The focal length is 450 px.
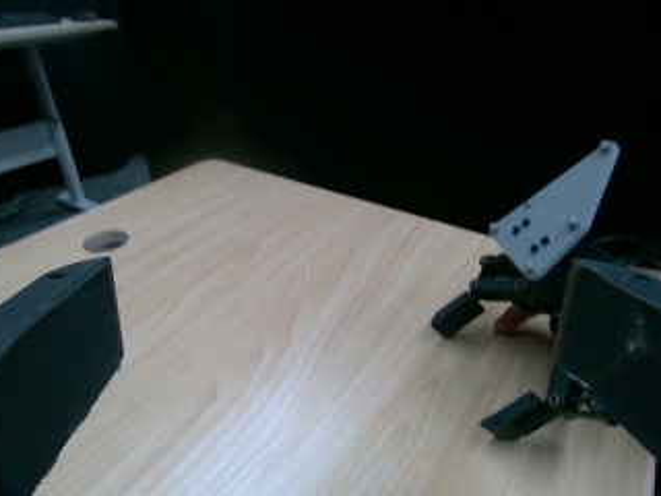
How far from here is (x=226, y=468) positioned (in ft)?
0.89

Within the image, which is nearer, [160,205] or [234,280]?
[234,280]

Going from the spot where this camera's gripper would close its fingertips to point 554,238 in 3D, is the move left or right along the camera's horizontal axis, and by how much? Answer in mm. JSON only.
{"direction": "right", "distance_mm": 128}

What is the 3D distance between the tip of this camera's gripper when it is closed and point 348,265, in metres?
0.35

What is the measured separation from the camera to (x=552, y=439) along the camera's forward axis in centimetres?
30.1

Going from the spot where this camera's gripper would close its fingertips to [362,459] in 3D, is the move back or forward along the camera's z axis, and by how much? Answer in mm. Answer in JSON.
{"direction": "forward", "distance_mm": 168}

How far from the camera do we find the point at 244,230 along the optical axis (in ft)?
1.69

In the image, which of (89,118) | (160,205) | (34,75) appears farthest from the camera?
(89,118)

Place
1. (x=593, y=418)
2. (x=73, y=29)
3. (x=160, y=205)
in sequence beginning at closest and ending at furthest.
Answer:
(x=593, y=418) < (x=160, y=205) < (x=73, y=29)

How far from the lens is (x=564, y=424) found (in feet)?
1.02

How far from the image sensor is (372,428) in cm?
30.1

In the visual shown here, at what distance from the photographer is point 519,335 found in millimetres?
382

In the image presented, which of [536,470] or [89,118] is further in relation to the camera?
[89,118]

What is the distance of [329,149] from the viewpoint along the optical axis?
4.518ft

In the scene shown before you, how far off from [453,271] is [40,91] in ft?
5.73

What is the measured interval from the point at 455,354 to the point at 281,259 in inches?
7.72

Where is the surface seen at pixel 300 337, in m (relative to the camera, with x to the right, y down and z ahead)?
(-0.025, 0.074, 0.370)

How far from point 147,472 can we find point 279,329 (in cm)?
14.8

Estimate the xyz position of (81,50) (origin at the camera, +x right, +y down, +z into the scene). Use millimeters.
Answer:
(-1089, -864, 1865)

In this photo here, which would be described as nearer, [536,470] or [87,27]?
[536,470]

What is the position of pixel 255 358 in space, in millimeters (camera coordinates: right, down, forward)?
(-60, 87, 349)

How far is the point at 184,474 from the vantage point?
26.6 centimetres

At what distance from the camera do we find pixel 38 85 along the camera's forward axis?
5.123 ft

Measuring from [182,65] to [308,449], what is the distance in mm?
1268

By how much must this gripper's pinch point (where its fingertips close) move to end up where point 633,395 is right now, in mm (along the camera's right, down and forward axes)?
(50, 17, -35)

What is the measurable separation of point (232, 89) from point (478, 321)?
1.31 m

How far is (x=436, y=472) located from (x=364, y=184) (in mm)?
1095
